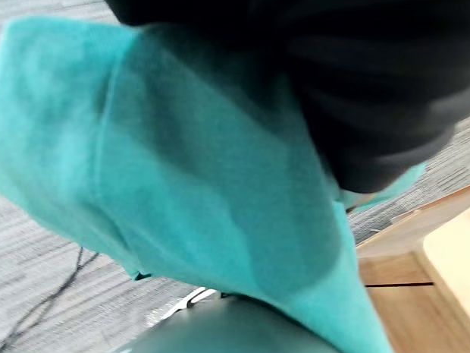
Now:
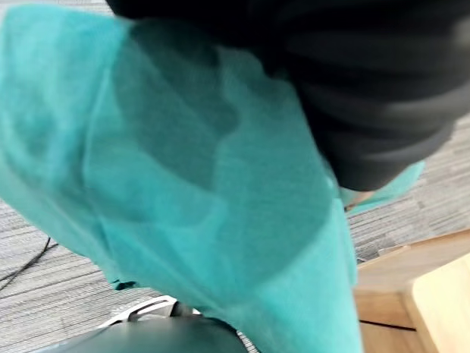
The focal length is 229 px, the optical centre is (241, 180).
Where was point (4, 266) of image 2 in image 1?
[38, 292]
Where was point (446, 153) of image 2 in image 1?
hidden
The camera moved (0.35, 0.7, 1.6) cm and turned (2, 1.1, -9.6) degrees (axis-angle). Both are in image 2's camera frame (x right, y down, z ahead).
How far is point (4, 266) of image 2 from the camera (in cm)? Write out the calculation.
Same point in image 1: (38, 292)
Lens distortion: small
Corrected for the turn = (38, 292) rotated by (-2, -1.1, 9.6) degrees = (10, 267)
Disparity in x = 10 - 4 = 6 px, too small to triangulate
Depth ≈ 59.1 cm
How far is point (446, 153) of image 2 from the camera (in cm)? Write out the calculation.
Same point in image 1: hidden, so can't triangulate
Depth ≈ 114.0 cm
